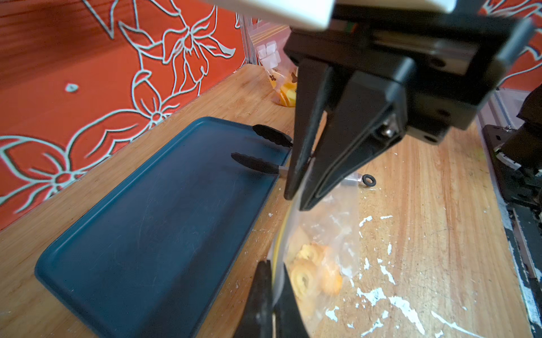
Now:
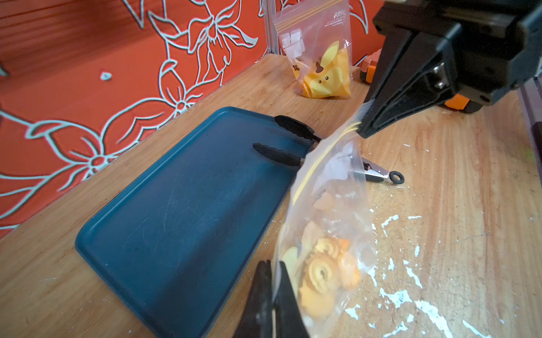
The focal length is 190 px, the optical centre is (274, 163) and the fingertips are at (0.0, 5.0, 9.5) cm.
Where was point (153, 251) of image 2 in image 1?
[126, 272]
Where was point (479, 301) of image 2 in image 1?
[444, 291]
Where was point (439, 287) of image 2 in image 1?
[410, 281]
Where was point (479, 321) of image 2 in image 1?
[445, 310]
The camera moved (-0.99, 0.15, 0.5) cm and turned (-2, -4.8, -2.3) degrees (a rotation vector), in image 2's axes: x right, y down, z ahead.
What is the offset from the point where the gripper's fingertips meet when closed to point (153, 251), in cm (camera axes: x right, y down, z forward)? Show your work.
Match in image 1: (126, 272)
Lens distortion: small
Corrected for the turn = (126, 272) rotated by (2, 4.8, 2.3) degrees = (149, 252)
Shift in x = 149 − 153 = -4 px, too small to triangulate
Depth ≈ 27.2 cm
Right of the camera ≈ -17.3 cm
Down from the camera ≈ 11.9 cm
From the fingertips = (right, down, depth) − fingertips = (-17.3, 11.9, 27.2) − (0.0, 5.0, 9.5) = (-17.3, 6.9, 17.7) cm
Is that point where the fingertips would close? no
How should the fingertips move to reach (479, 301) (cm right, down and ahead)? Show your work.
Match in image 1: (444, 291)
Lens distortion: small
Corrected for the turn = (444, 291) rotated by (2, 4.8, 2.3) degrees = (465, 299)
Shift in x = 465 − 479 = -14 px
Pixels from centre = 465 − 274 = 191 px
Depth = (focal length × move right − pixels from centre × move ahead) / shift = (190 × (-0.99) − 191 × 0.5) / (-14) = (-188.1 − 95.5) / (-14) = -283.6 / (-14) = 20.3 cm
Right of the camera ≈ 22.0 cm
Down from the camera ≈ 13.9 cm
From the fingertips = (right, down, depth) − fingertips = (22.0, 13.9, 20.3) − (0.0, 5.0, 9.5) = (22.0, 8.9, 10.8) cm
Is that point where the fingertips would close? no
